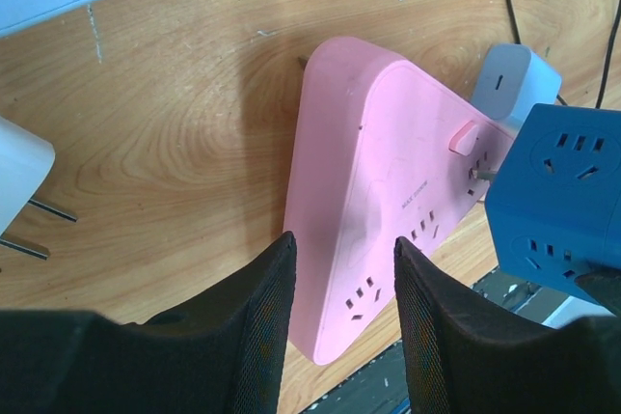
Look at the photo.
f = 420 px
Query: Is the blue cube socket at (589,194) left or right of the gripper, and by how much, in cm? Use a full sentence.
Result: To be in line with the blue cube socket at (589,194), the fingertips should slide 8.6 centimetres right.
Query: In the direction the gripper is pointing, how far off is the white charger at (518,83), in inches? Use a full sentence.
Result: Counting only the direction the gripper points, the white charger at (518,83) is ahead of the jaw tips by 3.9 inches.
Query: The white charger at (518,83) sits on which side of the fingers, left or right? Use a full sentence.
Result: In the photo, the white charger at (518,83) is found to the right of the gripper.
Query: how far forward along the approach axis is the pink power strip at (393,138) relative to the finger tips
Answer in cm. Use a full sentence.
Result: In the pointing direction, the distance still to close between the jaws and the pink power strip at (393,138) is 1.9 centimetres.
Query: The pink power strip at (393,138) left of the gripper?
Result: no
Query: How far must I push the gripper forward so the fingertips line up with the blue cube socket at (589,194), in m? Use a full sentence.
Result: Measured along the approach axis, the fingertips are short of the blue cube socket at (589,194) by 0.011 metres.
